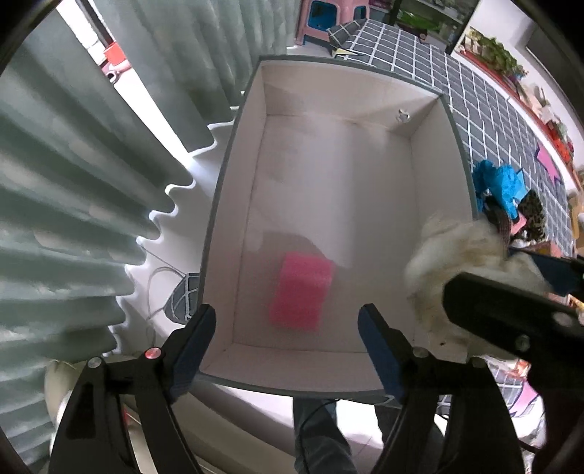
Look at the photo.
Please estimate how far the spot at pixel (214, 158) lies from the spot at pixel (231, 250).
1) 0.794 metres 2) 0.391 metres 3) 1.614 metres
1
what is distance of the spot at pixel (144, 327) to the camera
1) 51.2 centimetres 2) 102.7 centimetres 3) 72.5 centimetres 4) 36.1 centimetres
3
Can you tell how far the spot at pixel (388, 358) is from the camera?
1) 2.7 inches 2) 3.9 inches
1
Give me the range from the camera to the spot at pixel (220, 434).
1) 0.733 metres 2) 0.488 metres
2
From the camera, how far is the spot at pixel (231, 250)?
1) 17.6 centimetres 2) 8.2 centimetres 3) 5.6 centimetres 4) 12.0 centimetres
1
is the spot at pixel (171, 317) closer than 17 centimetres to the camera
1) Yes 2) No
2
